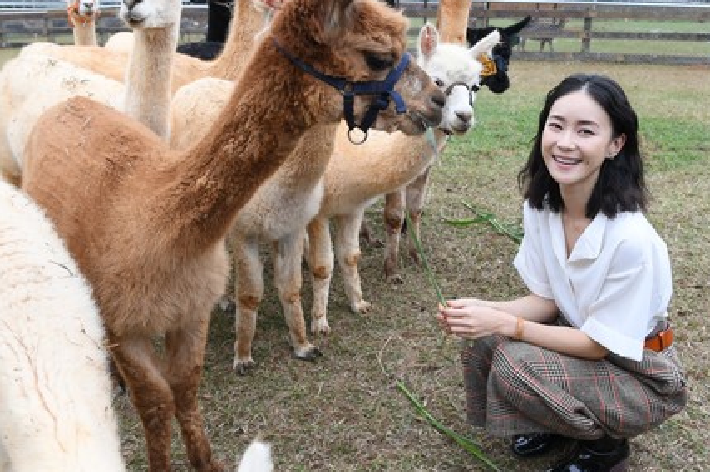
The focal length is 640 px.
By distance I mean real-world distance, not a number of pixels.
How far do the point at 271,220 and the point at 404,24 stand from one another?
1.14 m

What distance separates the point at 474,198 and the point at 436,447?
9.69ft

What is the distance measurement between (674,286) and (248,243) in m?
2.50

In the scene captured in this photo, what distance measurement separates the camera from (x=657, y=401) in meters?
2.11

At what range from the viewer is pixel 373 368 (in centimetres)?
319

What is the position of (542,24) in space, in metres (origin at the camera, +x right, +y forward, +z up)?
(5.13, 16.95, 5.79)

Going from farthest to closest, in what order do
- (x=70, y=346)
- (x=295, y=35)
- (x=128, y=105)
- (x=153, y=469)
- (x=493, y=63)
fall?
(x=493, y=63)
(x=128, y=105)
(x=153, y=469)
(x=295, y=35)
(x=70, y=346)

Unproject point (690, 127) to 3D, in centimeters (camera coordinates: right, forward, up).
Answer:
(394, 718, 128)

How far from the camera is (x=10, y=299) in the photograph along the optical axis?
164 cm

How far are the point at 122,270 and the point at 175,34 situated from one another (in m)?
1.79

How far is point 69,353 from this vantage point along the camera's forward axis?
155cm

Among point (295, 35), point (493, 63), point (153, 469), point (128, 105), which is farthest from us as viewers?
point (493, 63)

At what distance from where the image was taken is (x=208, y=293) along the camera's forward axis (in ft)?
7.42

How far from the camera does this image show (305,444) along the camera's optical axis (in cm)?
268

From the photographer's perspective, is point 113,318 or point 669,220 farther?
point 669,220

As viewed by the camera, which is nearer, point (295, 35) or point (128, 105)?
point (295, 35)

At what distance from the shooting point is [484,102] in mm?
9170

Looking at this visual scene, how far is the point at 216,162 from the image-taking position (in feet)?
6.56

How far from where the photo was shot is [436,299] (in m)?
3.80

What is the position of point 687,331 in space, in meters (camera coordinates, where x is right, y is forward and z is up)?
(1.76, 3.26, -0.51)

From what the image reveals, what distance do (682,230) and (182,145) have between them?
343cm

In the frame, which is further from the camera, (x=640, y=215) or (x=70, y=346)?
(x=640, y=215)

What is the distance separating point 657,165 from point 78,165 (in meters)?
5.14
